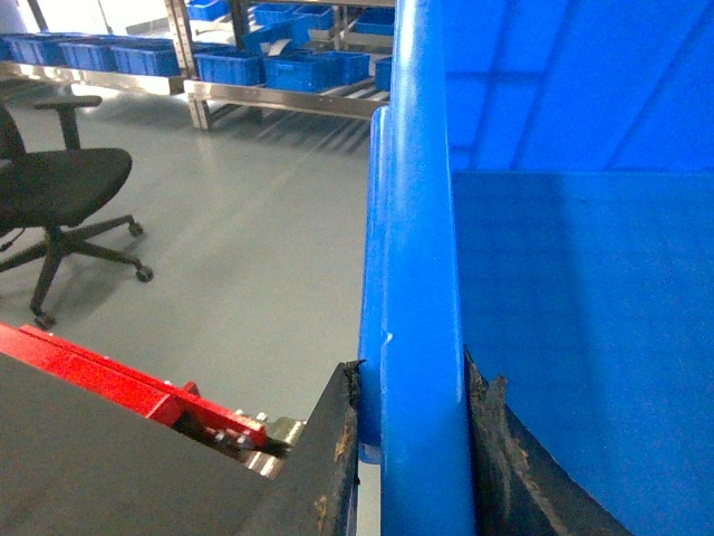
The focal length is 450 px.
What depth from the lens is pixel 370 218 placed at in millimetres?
129

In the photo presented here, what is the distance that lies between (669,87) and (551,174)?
8.2cm

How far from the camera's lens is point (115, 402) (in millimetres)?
421

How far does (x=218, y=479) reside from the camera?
36.5 cm

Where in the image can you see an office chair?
(68, 202)

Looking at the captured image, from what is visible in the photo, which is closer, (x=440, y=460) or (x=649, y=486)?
(x=440, y=460)

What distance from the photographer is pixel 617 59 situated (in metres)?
0.225

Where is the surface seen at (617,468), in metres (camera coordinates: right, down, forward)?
(0.121, 0.093, 0.217)

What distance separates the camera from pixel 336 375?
0.287 feet

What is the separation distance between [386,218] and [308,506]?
0.066m

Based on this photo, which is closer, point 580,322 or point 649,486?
point 649,486

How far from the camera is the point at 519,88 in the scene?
0.241 m

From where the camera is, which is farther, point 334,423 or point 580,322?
point 580,322

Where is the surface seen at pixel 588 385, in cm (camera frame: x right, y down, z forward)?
(11.6, 5.7, 23.6)

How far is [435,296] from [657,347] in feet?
0.710

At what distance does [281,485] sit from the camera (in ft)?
0.220

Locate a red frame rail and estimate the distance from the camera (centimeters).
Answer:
[111,379], 45.2 centimeters

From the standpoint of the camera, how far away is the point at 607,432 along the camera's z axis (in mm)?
225
